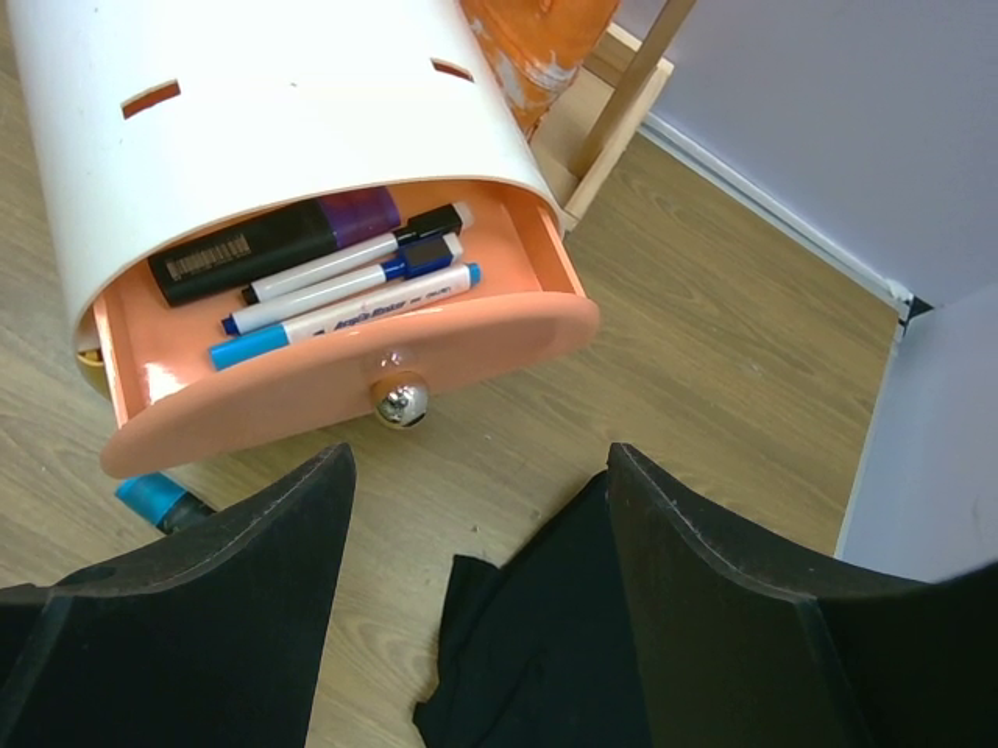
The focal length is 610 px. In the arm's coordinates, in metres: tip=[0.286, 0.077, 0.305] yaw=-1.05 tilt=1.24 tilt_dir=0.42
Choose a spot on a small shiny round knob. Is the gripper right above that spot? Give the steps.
Small shiny round knob: at (399, 396)
Where the gripper would land: (377, 554)
Gap right in the picture ≈ -0.012 m (measured in the arm's xy plane; from this camera angle, the point appears right of the landing spot)
Gap up in the picture ≈ 0.040 m
Picture right, in the arm's axes = (cos(yaw), sin(yaw)) = (cos(-1.05), sin(-1.05)) = (0.498, -0.867)
Picture up, in the arm's axes = (-sin(yaw), cos(yaw)) = (0.867, 0.498)
Move = gap right × picture right + gap up × picture up = -0.012 × (0.498, -0.867) + 0.040 × (0.867, 0.498) = (0.029, 0.030) m
Target = tip + move = (0.286, 0.077) + (0.029, 0.030) = (0.315, 0.107) m
Distance to move = √(0.029² + 0.030²) = 0.042 m
Lined up (within 0.02 m)? 0.042 ≥ 0.02, so no
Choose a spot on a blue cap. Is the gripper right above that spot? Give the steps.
Blue cap: at (150, 494)
Where the gripper would land: (377, 554)
Gap right in the picture ≈ -0.141 m
Gap up in the picture ≈ 0.031 m
Picture right, in the arm's axes = (cos(yaw), sin(yaw)) = (cos(-1.05), sin(-1.05)) = (0.498, -0.867)
Picture up, in the arm's axes = (-sin(yaw), cos(yaw)) = (0.867, 0.498)
Move = gap right × picture right + gap up × picture up = -0.141 × (0.498, -0.867) + 0.031 × (0.867, 0.498) = (-0.043, 0.138) m
Target = tip + move = (0.286, 0.077) + (-0.043, 0.138) = (0.243, 0.215) m
Distance to move = √((-0.043)² + 0.138²) = 0.145 m
Lined up (within 0.02 m)? 0.145 ≥ 0.02, so no
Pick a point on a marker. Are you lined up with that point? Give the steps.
Marker: at (410, 295)
Where the gripper would land: (377, 554)
Gap right in the picture ≈ -0.007 m (measured in the arm's xy plane; from this camera angle, the point appears right of the landing spot)
Gap up in the picture ≈ 0.096 m
Picture right, in the arm's axes = (cos(yaw), sin(yaw)) = (cos(-1.05), sin(-1.05)) = (0.498, -0.867)
Picture up, in the arm's axes = (-sin(yaw), cos(yaw)) = (0.867, 0.498)
Move = gap right × picture right + gap up × picture up = -0.007 × (0.498, -0.867) + 0.096 × (0.867, 0.498) = (0.080, 0.054) m
Target = tip + move = (0.286, 0.077) + (0.080, 0.054) = (0.366, 0.131) m
Distance to move = √(0.080² + 0.054²) = 0.097 m
Lined up (within 0.02 m)? 0.097 ≥ 0.02, so no
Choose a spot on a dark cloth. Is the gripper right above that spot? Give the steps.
Dark cloth: at (538, 661)
Where the gripper would land: (377, 554)
Gap right in the picture ≈ 0.106 m
Gap up in the picture ≈ -0.069 m
Picture right, in the arm's axes = (cos(yaw), sin(yaw)) = (cos(-1.05), sin(-1.05)) = (0.498, -0.867)
Picture up, in the arm's axes = (-sin(yaw), cos(yaw)) = (0.867, 0.498)
Move = gap right × picture right + gap up × picture up = 0.106 × (0.498, -0.867) + (-0.069) × (0.867, 0.498) = (-0.007, -0.126) m
Target = tip + move = (0.286, 0.077) + (-0.007, -0.126) = (0.279, -0.049) m
Distance to move = √((-0.007)² + (-0.126)²) = 0.126 m
Lined up (within 0.02 m)? 0.126 ≥ 0.02, so no
